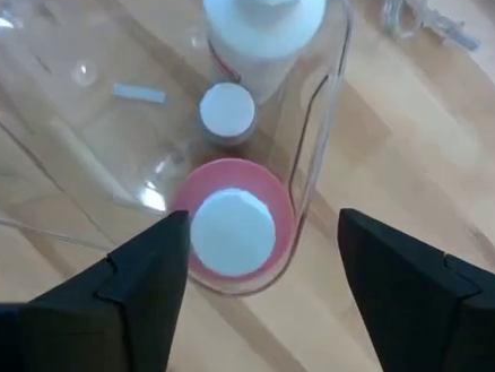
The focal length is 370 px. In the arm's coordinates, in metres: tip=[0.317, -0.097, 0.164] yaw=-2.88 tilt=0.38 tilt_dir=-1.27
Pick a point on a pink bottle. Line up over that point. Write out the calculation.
Pink bottle: at (231, 227)
Where the gripper would land: (271, 225)
Gap right in the image ~ -0.013 m
Gap up in the image ~ -0.001 m
Image right, in the arm's axes = (cos(yaw), sin(yaw)) = (cos(-2.88), sin(-2.88)) = (-0.966, -0.259)
Image up, in the arm's axes = (-sin(yaw), cos(yaw)) = (0.259, -0.966)
Move = gap right * image right + gap up * image up = -0.013 * (-0.966, -0.259) + (-0.001) * (0.259, -0.966) = (0.012, 0.004) m
Target = tip + move = (0.317, -0.097) + (0.012, 0.004) = (0.329, -0.093) m
Length of the move = sqrt(0.012**2 + 0.004**2) = 0.013 m
Lined up already (within 0.02 m)? 0.013 < 0.02, so yes
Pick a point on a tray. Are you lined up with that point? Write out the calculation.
Tray: at (12, 100)
Where the gripper would land: (271, 225)
Gap right in the image ~ -0.185 m
Gap up in the image ~ 0.072 m
Image right, in the arm's axes = (cos(yaw), sin(yaw)) = (cos(-2.88), sin(-2.88)) = (-0.966, -0.259)
Image up, in the arm's axes = (-sin(yaw), cos(yaw)) = (0.259, -0.966)
Move = gap right * image right + gap up * image up = -0.185 * (-0.966, -0.259) + 0.072 * (0.259, -0.966) = (0.197, -0.022) m
Target = tip + move = (0.317, -0.097) + (0.197, -0.022) = (0.514, -0.119) m
Length of the move = sqrt(0.197**2 + (-0.022)**2) = 0.198 m
Lined up (within 0.02 m)? 0.198 >= 0.02, so no
